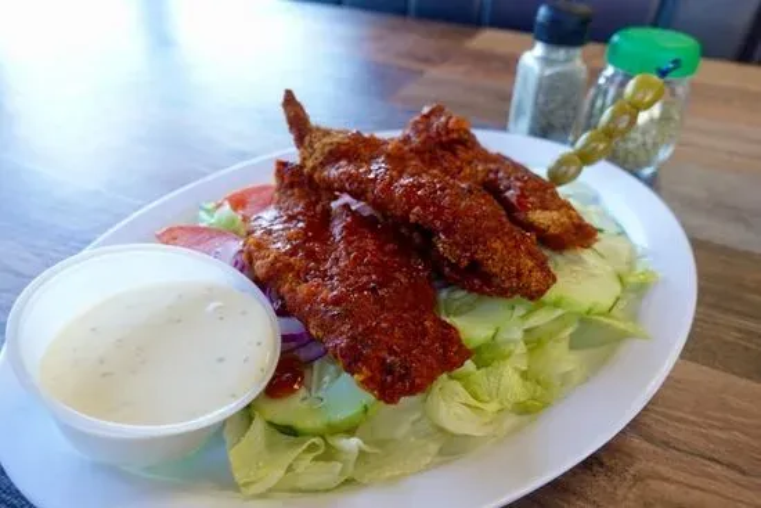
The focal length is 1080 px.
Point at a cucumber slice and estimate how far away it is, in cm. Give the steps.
Position in the image: (318, 407)
Edge pixels: (260, 414), (374, 402)
Apparent size = sqrt((374 - 260)^2 + (414 - 402)^2) = 115 px
Physical size ≈ 4.3 cm
Distance = focal length * physical size / apparent size = 1080 * 4.3 / 115 = 40.4 cm
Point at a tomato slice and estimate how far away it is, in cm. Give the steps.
Position in the image: (202, 241)
Edge pixels: (158, 231), (240, 248)
Apparent size = sqrt((240 - 158)^2 + (248 - 231)^2) = 84 px
Physical size ≈ 3.7 cm
Distance = focal length * physical size / apparent size = 1080 * 3.7 / 84 = 47.6 cm
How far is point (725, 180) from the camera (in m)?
0.591
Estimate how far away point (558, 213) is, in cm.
46.7
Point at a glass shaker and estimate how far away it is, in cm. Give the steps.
Position in the image: (660, 115)
Edge pixels: (630, 170), (657, 28)
Apparent size = sqrt((657 - 630)^2 + (170 - 28)^2) = 145 px
Physical size ≈ 7.8 cm
Distance = focal length * physical size / apparent size = 1080 * 7.8 / 145 = 58.1 cm
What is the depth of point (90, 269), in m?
0.425
